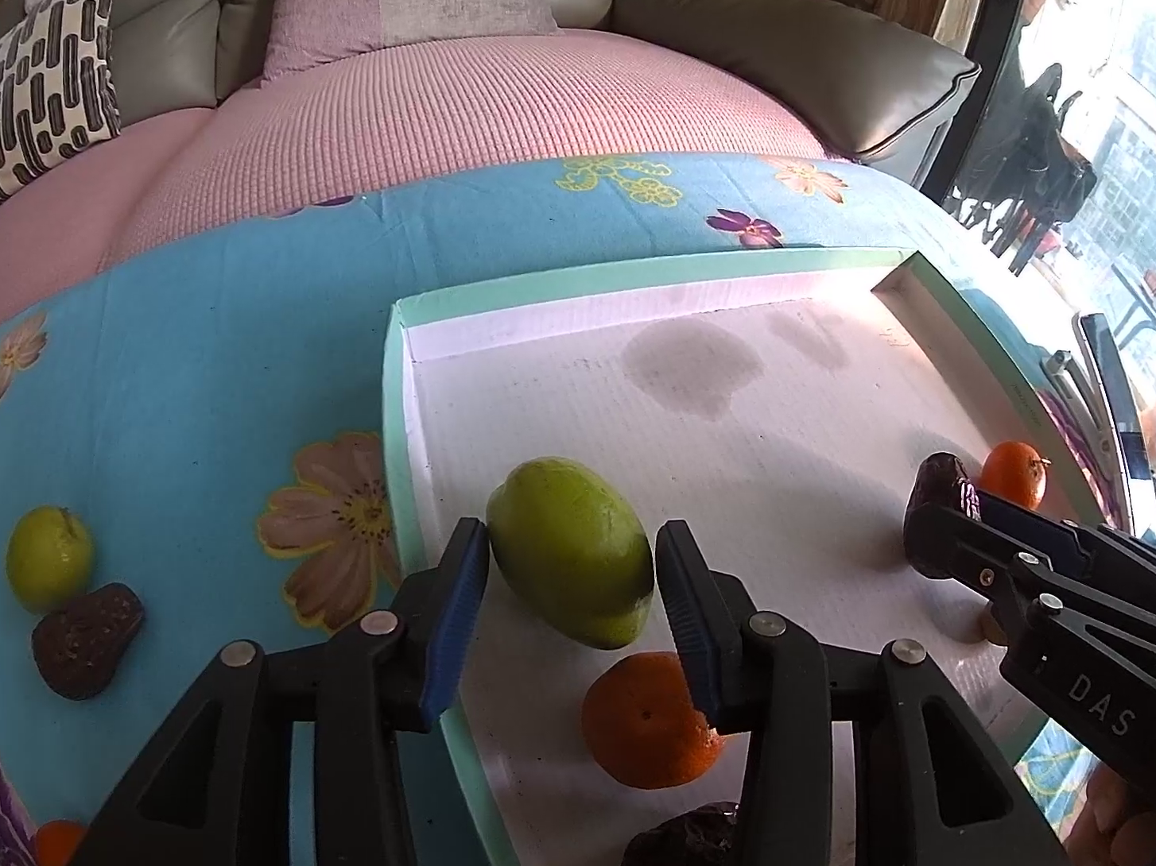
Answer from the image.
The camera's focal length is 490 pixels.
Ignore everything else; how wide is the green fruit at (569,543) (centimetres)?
3.4 centimetres.
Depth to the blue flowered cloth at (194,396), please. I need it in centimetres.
16.3 centimetres.
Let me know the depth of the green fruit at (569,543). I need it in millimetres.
104 millimetres.
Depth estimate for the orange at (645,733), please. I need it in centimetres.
8.8 centimetres.
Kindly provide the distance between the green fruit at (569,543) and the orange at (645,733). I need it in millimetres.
47 millimetres.
